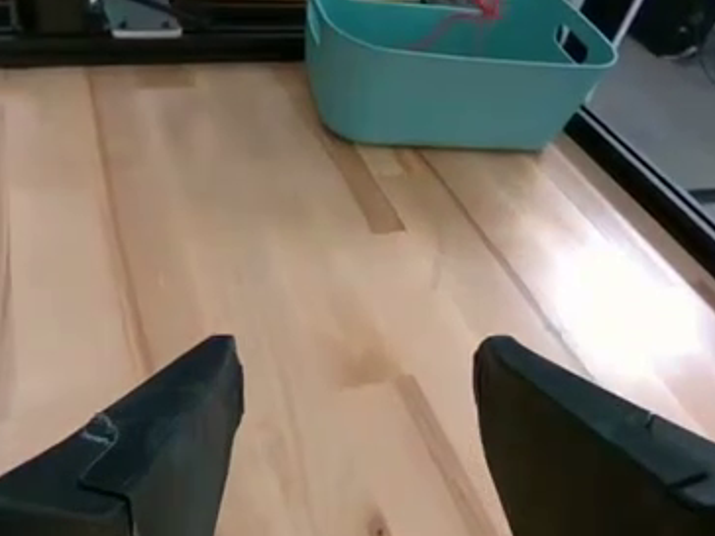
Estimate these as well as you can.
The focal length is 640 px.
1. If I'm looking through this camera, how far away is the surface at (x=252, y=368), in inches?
11.6 in
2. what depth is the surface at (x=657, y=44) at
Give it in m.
2.877 m
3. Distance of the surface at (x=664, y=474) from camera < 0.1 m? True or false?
true
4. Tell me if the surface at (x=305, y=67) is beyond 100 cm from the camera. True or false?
false
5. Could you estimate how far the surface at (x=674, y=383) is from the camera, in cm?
34.8 cm
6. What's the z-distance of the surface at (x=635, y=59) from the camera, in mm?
2833 mm
